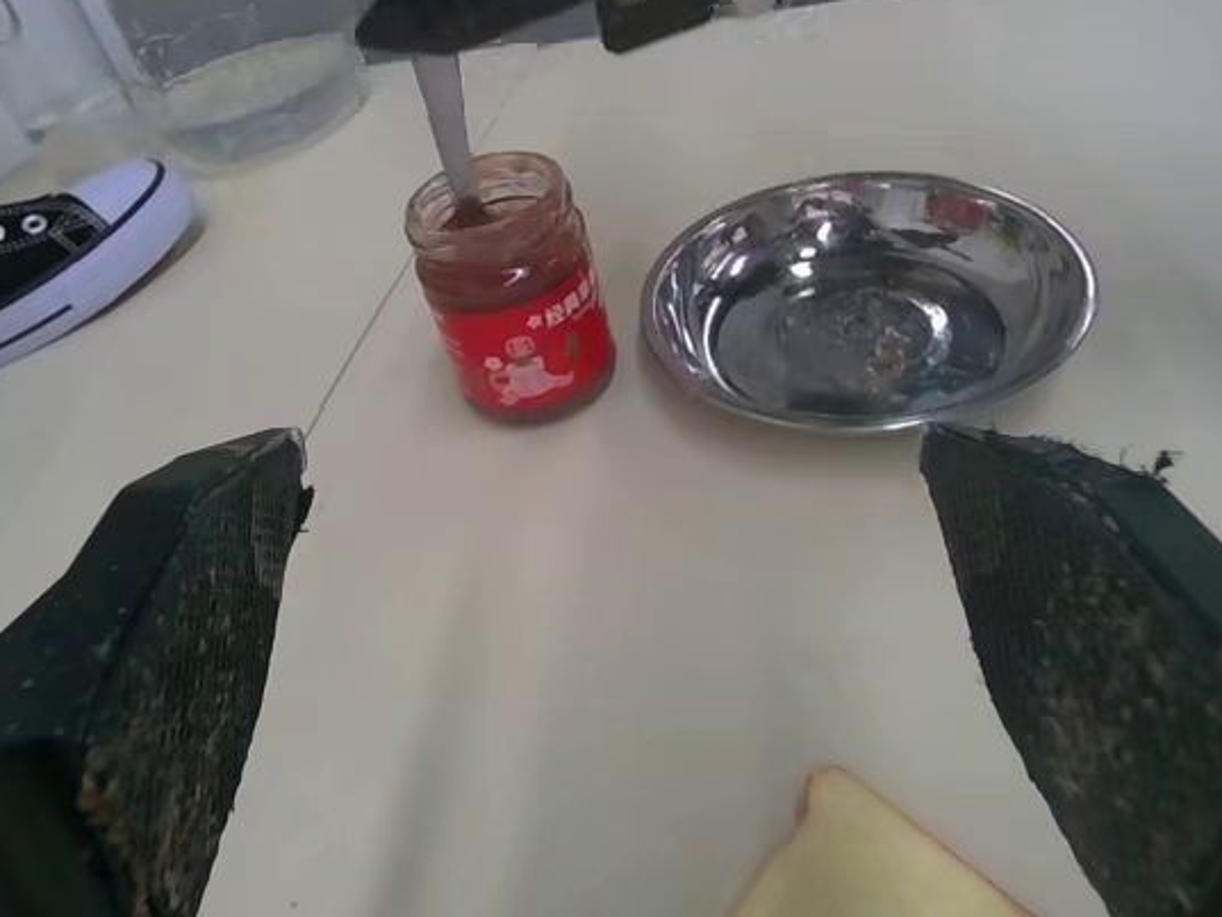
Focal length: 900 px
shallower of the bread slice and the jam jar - the bread slice
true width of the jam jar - 0.055 meters
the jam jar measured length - 0.089 meters
